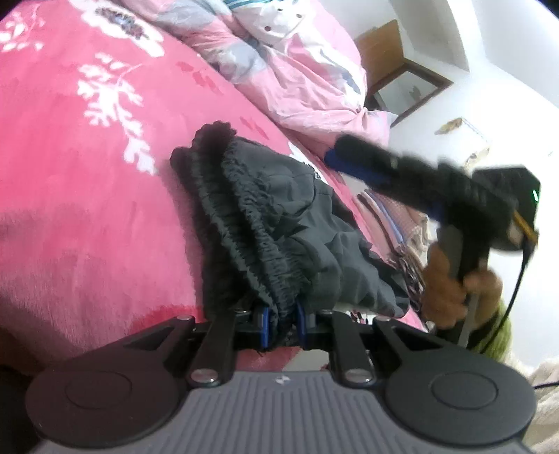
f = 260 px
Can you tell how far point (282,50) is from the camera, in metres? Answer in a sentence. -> Point (282,50) lies at roughly 0.685 metres from the camera.
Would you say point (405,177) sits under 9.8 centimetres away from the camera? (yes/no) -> no
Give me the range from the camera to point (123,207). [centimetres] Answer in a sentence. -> From the viewpoint of this photo, point (123,207) is 11.7 centimetres away.
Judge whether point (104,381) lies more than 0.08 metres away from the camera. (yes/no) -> no
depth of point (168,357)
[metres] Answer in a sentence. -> Seen from the camera, point (168,357) lies at a depth of 0.065 metres.
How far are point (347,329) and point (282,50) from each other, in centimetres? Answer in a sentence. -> distance from point (347,329) to point (282,50) is roughly 87.8 centimetres
